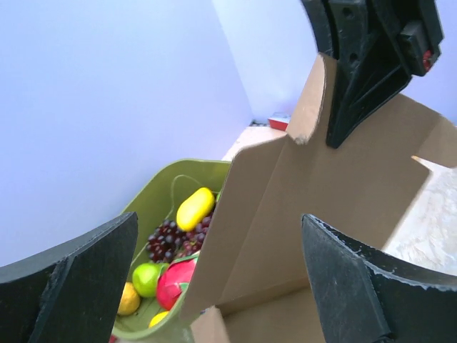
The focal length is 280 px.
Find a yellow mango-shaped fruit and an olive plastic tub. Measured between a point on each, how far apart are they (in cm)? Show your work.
Yellow mango-shaped fruit: pixel (197, 206), depth: about 63.1 cm
Olive plastic tub: pixel (153, 204), depth: about 68.3 cm
Offset in the image plane: about 11.5 cm
Depth offset = 68.3 - 63.1 = 5.2 cm
Straight-line distance = sqrt(offset in the image plane^2 + depth offset^2) = sqrt(11.5^2 + 5.2^2) = 12.6 cm
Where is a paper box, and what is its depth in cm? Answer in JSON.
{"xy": [359, 186], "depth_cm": 29.4}
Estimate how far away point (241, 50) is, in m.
0.90
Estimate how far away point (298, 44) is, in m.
0.79
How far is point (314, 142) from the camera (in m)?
0.23
